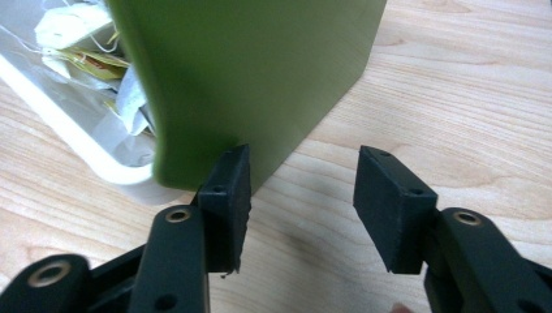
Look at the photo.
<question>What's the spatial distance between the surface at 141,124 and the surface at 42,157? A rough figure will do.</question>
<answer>9 centimetres</answer>
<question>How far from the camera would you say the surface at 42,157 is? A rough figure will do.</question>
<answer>16 centimetres</answer>
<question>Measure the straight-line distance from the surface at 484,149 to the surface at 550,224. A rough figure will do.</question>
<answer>5 centimetres</answer>
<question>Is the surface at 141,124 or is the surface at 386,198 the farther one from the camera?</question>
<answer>the surface at 141,124</answer>
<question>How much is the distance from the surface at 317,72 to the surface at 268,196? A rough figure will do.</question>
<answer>7 centimetres</answer>
